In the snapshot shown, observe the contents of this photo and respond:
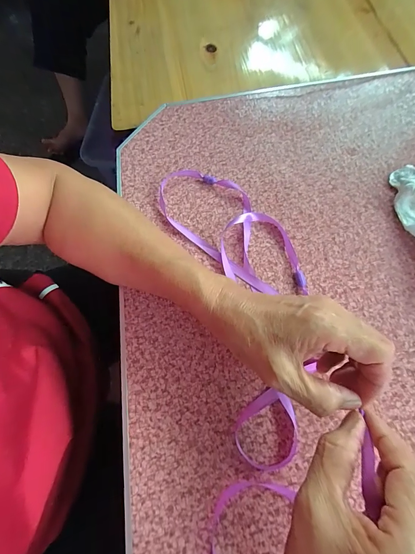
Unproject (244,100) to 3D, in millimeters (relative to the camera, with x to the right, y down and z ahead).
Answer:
(51, -245, 369)

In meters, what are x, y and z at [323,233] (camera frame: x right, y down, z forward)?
(0.129, -0.051, 0.319)

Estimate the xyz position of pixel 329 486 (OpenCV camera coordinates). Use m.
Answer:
(0.072, 0.120, 0.192)

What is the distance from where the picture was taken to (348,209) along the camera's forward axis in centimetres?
32.4

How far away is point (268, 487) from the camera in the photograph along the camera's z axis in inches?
10.49

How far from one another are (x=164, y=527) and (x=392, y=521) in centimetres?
17.5

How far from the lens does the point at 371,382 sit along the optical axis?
207 mm

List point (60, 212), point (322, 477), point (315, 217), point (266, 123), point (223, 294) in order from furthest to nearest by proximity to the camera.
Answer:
point (266, 123), point (315, 217), point (60, 212), point (223, 294), point (322, 477)

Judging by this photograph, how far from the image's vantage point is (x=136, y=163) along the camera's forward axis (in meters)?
0.36

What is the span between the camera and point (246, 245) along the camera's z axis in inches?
12.60

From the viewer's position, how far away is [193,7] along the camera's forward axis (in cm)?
46.3

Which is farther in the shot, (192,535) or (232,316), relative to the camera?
(192,535)

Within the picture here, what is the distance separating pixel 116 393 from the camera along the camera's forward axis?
0.51 meters

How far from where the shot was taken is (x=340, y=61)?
0.44 metres

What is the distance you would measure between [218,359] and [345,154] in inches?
11.12

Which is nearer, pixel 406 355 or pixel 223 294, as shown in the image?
pixel 223 294

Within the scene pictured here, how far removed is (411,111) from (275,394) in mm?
386

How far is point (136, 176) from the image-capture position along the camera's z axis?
353 millimetres

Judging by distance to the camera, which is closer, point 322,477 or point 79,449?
point 322,477

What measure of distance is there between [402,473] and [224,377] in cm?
14.5

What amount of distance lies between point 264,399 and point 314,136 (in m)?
0.31

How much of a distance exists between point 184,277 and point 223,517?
7.60 inches

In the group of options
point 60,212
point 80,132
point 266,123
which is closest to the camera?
point 60,212
